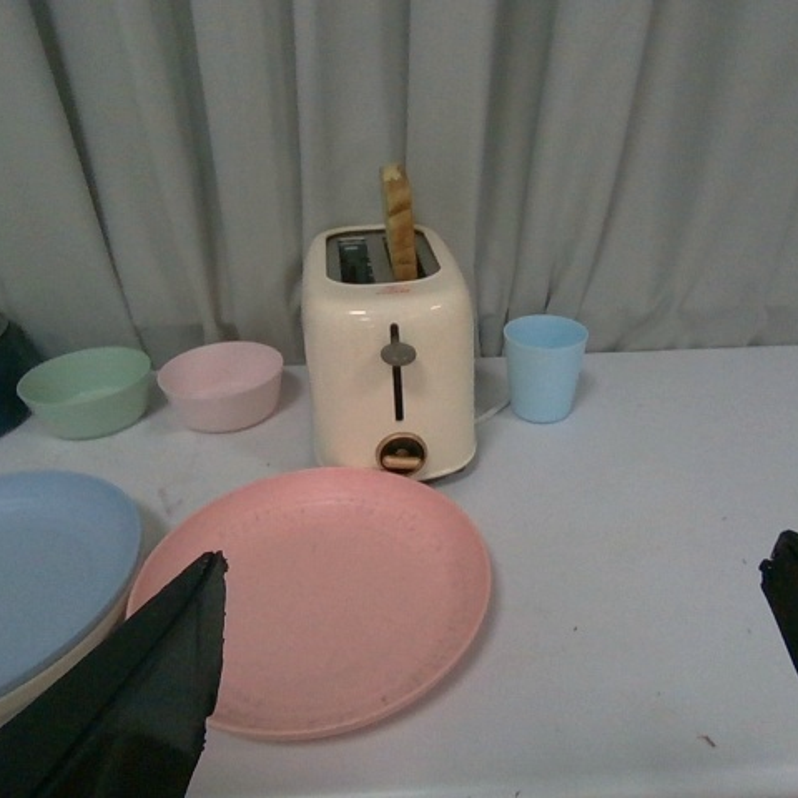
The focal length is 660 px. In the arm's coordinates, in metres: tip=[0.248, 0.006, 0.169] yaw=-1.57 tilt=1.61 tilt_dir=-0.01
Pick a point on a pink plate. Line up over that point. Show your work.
Pink plate: pixel (358, 572)
Where the gripper would land: below the picture
Offset right in the picture ≈ -0.056 m
Offset up in the picture ≈ 0.279 m
Picture right, in the arm's axes = (cos(yaw), sin(yaw)) = (cos(-1.57), sin(-1.57)) = (0.001, -1.000)
Picture up, in the arm's axes = (-sin(yaw), cos(yaw)) = (1.000, 0.001)
Move = offset right × picture right + offset up × picture up = -0.056 × (0.001, -1.000) + 0.279 × (1.000, 0.001) = (0.279, 0.056) m
New position = tip + move = (0.248, 0.006) + (0.279, 0.056) = (0.527, 0.062) m
Distance to move = √(0.279² + 0.056²) = 0.285 m
Already lined up (within 0.02 m)? 0.285 ≥ 0.02, so no
